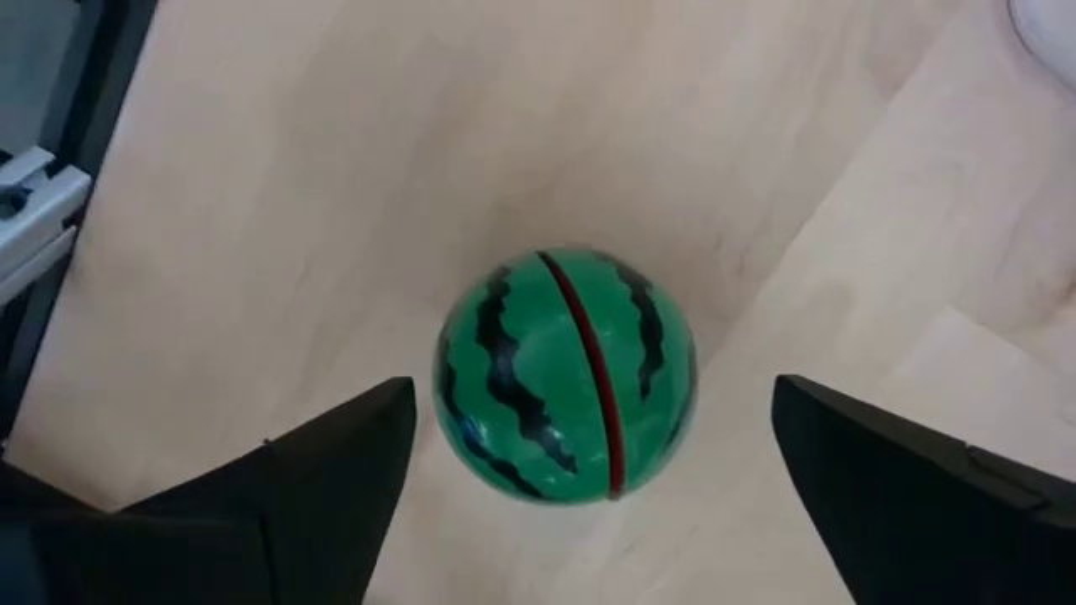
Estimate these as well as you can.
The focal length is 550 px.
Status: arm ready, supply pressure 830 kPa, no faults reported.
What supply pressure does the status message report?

The reported supply pressure is 830 kPa.

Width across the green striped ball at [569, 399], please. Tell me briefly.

roughly 5.3cm

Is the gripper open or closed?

The gripper is open.

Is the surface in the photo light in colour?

Yes, the surface is light in colour.

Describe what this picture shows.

A round green object with wavy dark stripes and a red line across it, like a toy watermelon, sits on a light wooden surface between two dark gripper fingers.

